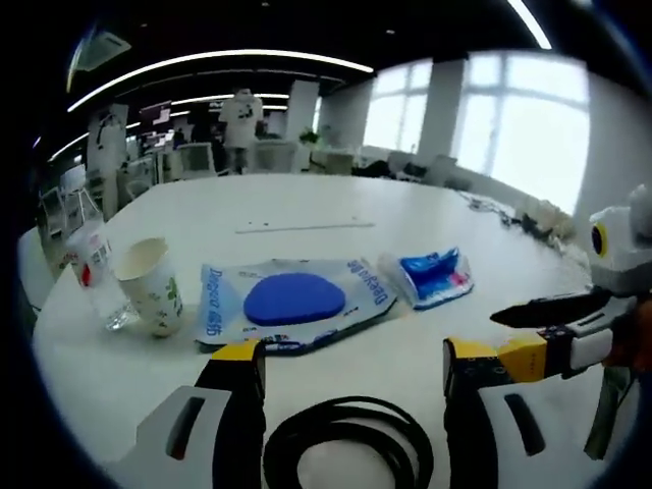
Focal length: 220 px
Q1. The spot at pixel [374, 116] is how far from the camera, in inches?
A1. Its depth is about 148.9 inches.

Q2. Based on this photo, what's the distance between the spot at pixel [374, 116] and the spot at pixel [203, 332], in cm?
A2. They're about 463.8 centimetres apart.

